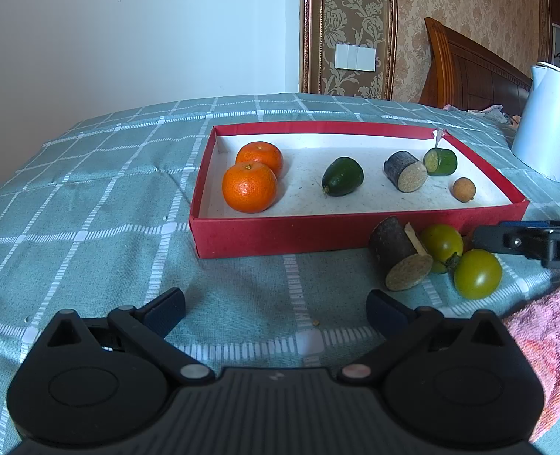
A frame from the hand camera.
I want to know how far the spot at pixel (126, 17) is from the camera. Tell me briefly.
The camera is separated from the spot at pixel (126, 17) by 523 millimetres.

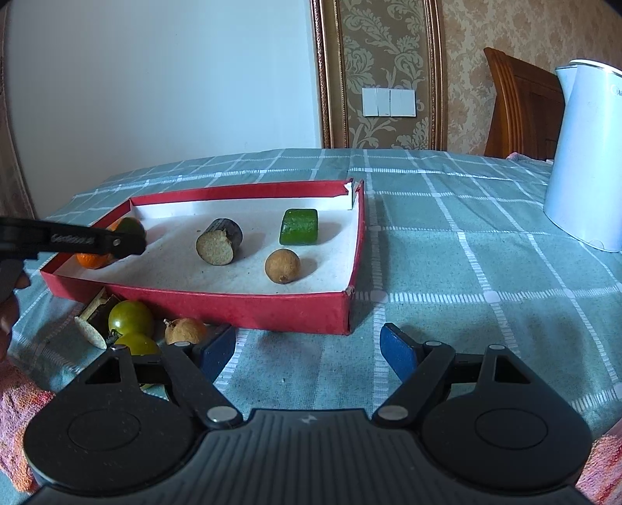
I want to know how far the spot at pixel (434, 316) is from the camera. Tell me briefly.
The camera is separated from the spot at pixel (434, 316) by 181 millimetres.

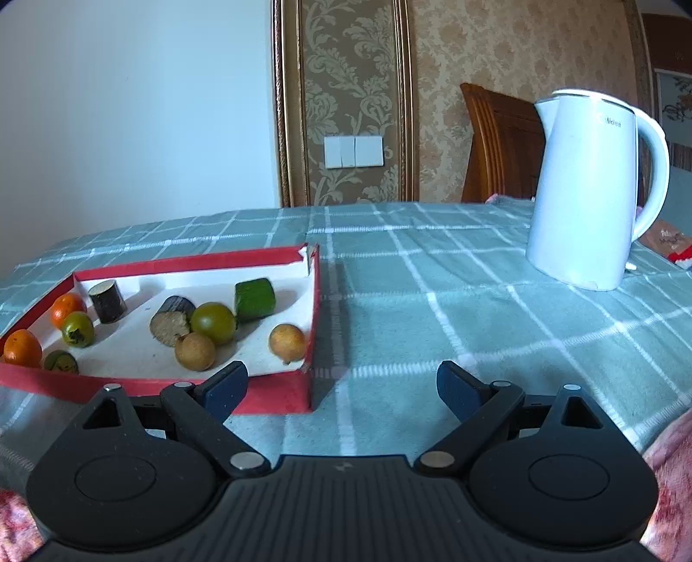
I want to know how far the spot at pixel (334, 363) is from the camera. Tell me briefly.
The camera is separated from the spot at pixel (334, 363) by 220 millimetres.

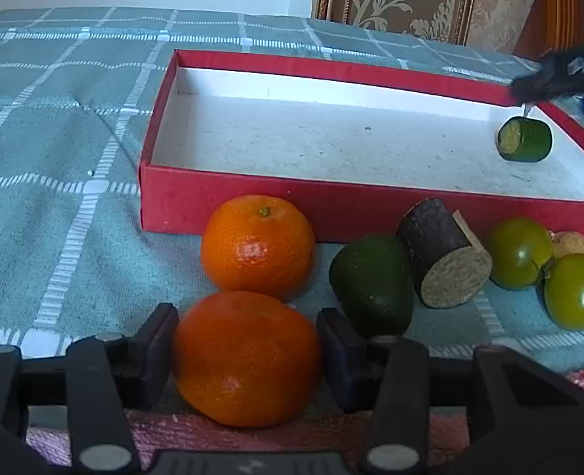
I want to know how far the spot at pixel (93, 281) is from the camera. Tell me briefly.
The camera is separated from the spot at pixel (93, 281) by 182 millimetres.

